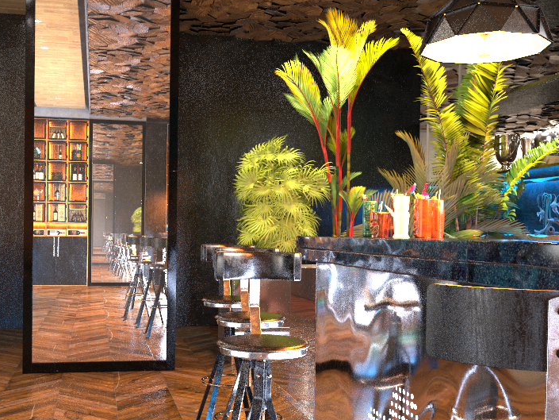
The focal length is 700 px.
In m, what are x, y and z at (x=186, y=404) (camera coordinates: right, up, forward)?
(-0.63, -1.33, 4.72)

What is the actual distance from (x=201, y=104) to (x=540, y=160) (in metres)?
3.98

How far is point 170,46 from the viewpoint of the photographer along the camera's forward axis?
19.5 feet

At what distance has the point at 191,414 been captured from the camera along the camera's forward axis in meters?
4.45

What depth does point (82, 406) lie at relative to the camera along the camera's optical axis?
15.0 ft

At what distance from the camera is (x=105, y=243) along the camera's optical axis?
228 inches

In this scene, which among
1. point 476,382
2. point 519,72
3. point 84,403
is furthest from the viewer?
point 519,72

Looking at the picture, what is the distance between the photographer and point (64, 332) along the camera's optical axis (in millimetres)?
5682

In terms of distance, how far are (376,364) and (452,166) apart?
4108mm

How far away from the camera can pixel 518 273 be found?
2.08m

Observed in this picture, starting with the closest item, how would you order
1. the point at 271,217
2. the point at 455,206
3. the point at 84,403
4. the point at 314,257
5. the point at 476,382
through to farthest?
the point at 476,382 < the point at 314,257 < the point at 84,403 < the point at 271,217 < the point at 455,206

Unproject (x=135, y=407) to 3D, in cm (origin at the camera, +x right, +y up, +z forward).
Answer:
(-96, -132, 459)

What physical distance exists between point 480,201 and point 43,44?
13.9 feet

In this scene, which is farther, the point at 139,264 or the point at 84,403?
the point at 139,264

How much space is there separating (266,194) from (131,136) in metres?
1.27

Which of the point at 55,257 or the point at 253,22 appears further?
the point at 253,22

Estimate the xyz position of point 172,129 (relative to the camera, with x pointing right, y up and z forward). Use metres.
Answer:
(-0.91, 0.68, 5.94)

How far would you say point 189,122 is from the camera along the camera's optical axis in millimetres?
8760

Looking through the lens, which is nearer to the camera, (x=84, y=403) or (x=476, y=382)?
(x=476, y=382)

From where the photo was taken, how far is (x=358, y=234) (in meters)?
7.35

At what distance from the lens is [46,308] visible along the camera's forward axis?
565 cm

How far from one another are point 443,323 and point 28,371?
523 cm

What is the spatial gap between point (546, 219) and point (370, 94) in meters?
3.27
